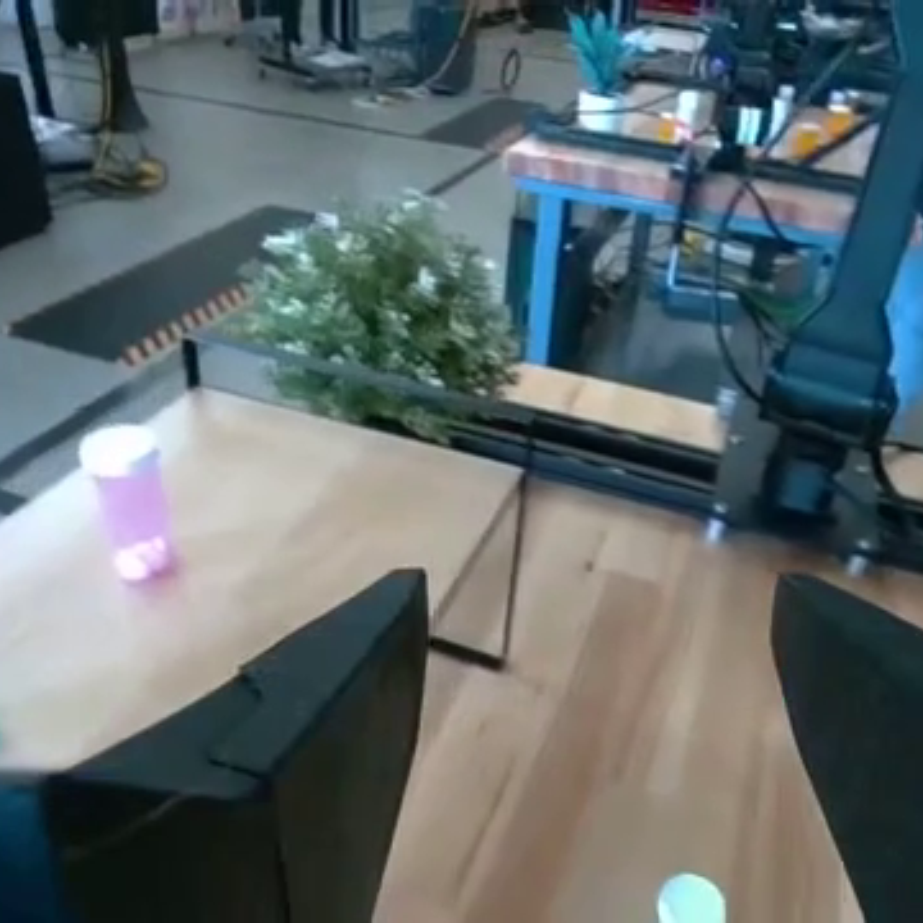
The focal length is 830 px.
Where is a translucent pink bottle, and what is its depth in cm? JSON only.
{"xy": [116, 447], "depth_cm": 31.5}
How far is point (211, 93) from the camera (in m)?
4.96
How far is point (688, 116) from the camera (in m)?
1.77
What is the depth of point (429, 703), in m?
0.49
